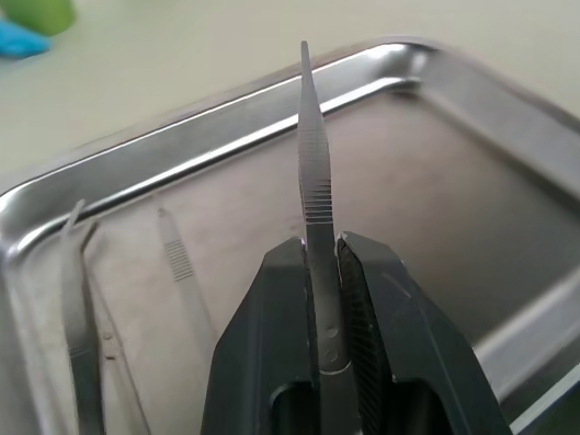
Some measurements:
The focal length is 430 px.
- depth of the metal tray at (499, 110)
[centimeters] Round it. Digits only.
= 25
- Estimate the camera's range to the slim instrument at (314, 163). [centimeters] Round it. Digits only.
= 10
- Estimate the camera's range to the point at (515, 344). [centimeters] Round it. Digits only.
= 17
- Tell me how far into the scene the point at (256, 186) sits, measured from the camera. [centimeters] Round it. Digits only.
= 24
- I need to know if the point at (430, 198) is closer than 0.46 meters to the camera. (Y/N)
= Y.
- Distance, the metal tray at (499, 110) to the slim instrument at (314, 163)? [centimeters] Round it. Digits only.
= 20
